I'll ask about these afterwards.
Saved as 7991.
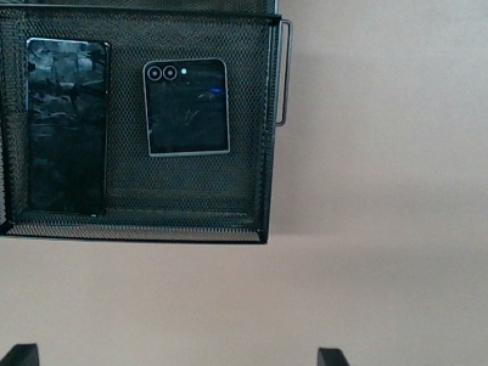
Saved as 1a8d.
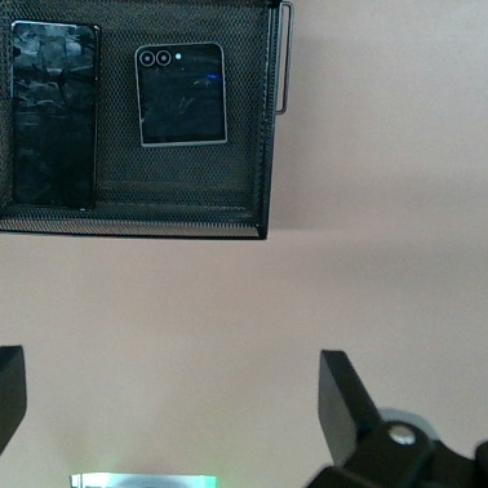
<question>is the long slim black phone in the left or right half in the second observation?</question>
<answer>Left.</answer>
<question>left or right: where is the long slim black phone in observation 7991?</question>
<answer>Left.</answer>
